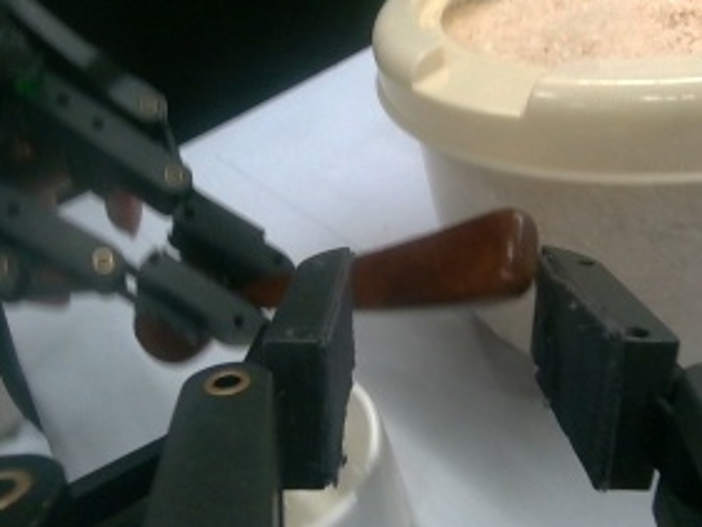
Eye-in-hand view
<question>Say which is nearer to the lens: point [550, 370] or point [390, 88]. Reply in plain English.</question>
<answer>Looks like point [550, 370].</answer>
<question>distance from point [438, 348] to point [550, 370]? Reply in plain English.</question>
<answer>Estimated: 187 mm.</answer>
<question>Estimate depth: point [398, 333]. Reply in plain English.</question>
<answer>288 mm, roughly.</answer>
<question>Guess how far point [465, 288] is from the lens. Reply in plain English.</question>
<answer>Roughly 103 mm from the viewpoint.</answer>
<question>Report the depth value at point [438, 348]. Reply in plain English.</question>
<answer>The depth is 273 mm.</answer>
<question>How far does point [303, 400] lie from the point of view of this shot? Reply in plain English.</question>
<answer>Its depth is about 75 mm.</answer>
<question>Any idea how far point [673, 518] is from point [398, 333]? Reply in plain English.</question>
<answer>~224 mm</answer>
<question>What's the distance to point [673, 518] from the camera position? Reply in plain English.</question>
<answer>Somewhere near 65 mm.</answer>
